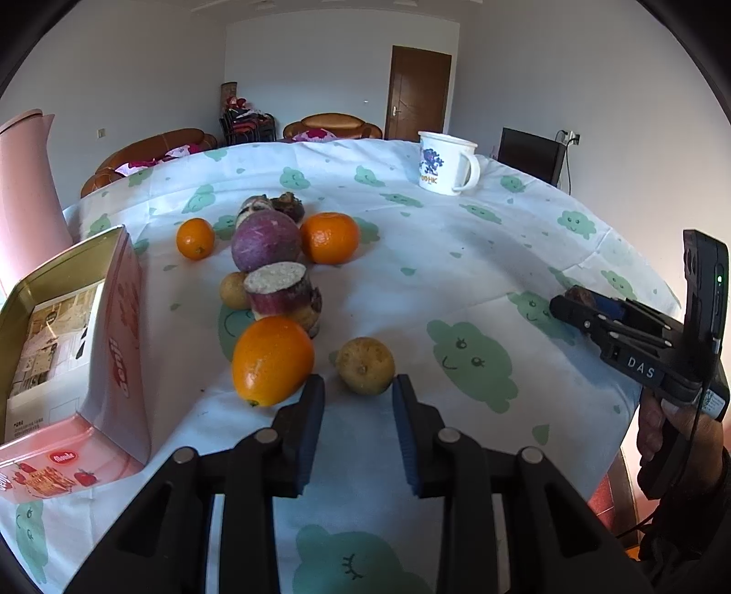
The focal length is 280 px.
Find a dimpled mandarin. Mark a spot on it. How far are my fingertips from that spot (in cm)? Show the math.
Where the fingertips would meet: at (357, 385), depth ≈ 13.1 cm
Dimpled mandarin: at (330, 238), depth ≈ 19.6 cm
Forward = object depth - fingertip depth = 19.6 - 13.1 = 6.5 cm
Right of the fingertips ≈ -1.9 cm
Down from the fingertips ≈ -8.8 cm
Total distance = sqrt(forward^2 + right^2 + down^2) = sqrt(6.5^2 + (-1.9)^2 + (-8.8)^2) = 11.1 cm
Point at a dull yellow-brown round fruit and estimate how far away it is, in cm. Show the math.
Location: (366, 366)
Opposite edges: (344, 344), (387, 387)
Apparent size = sqrt((387 - 344)^2 + (387 - 344)^2) = 61 px
Physical size ≈ 2.7 cm
Depth = focal length * physical size / apparent size = 280 * 2.7 / 61 = 12.4 cm
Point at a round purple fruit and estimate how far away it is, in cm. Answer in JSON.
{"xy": [265, 240], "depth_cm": 16.1}
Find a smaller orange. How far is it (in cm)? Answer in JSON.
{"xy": [195, 238], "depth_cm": 20.0}
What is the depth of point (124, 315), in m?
0.12
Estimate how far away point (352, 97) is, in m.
3.22
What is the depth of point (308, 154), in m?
0.40
